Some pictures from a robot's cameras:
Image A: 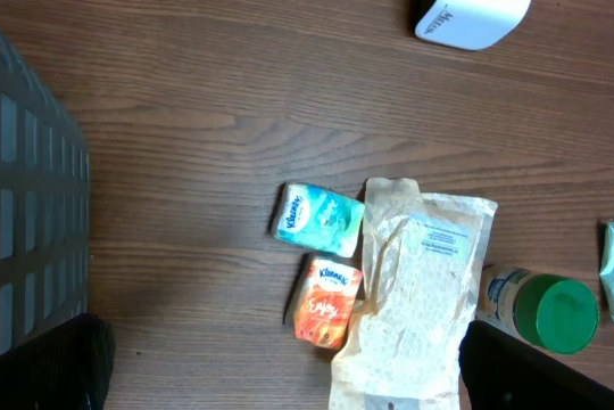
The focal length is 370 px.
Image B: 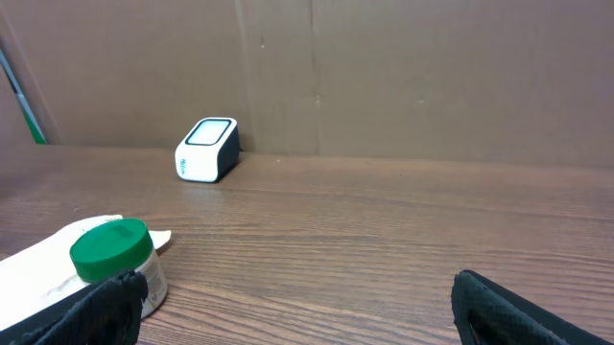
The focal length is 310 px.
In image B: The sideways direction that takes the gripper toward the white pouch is left.
